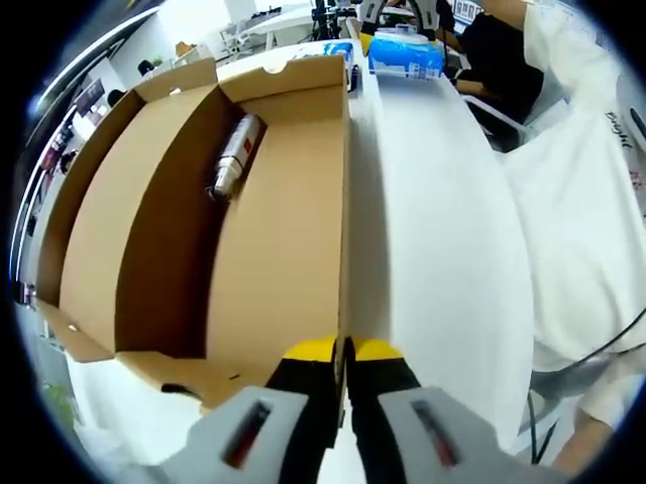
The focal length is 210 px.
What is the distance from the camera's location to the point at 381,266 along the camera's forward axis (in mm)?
165

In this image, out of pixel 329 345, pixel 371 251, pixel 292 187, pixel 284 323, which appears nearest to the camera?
pixel 329 345

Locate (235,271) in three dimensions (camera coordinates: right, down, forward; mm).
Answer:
(-90, 24, 169)

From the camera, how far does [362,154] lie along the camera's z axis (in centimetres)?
20.9

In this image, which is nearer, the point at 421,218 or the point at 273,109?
the point at 421,218

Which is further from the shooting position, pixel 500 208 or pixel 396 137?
pixel 396 137

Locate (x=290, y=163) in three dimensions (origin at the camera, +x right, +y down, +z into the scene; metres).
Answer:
(-0.050, -0.084, 0.206)

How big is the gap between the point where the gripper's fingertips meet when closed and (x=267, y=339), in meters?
0.06

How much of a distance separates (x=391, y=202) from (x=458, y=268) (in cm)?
8.4

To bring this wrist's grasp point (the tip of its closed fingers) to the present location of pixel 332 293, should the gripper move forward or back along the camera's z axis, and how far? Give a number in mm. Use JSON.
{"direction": "forward", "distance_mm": 31}

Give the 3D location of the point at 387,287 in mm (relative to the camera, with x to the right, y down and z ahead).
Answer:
(38, 34, 158)

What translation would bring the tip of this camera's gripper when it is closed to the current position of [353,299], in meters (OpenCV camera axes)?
(0.014, -0.008, 0.033)

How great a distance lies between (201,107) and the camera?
0.502 ft

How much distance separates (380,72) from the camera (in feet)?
0.71

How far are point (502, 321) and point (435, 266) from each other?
8.4 centimetres

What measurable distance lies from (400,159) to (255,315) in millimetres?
201

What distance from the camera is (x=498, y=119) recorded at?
0.50 meters

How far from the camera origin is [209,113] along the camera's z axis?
0.17m

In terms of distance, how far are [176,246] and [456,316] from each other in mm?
242

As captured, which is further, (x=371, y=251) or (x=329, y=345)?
(x=371, y=251)

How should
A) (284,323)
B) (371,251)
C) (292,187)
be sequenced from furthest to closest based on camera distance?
1. (292,187)
2. (371,251)
3. (284,323)

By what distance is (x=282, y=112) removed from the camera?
0.22 metres

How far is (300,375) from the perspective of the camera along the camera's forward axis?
0.07m

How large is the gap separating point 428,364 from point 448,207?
13.9 centimetres

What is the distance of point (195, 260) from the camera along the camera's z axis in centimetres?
16.8

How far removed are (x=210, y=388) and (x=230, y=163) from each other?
0.20 metres

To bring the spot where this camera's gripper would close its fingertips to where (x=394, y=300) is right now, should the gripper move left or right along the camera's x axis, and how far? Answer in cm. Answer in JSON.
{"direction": "right", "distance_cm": 4.5}
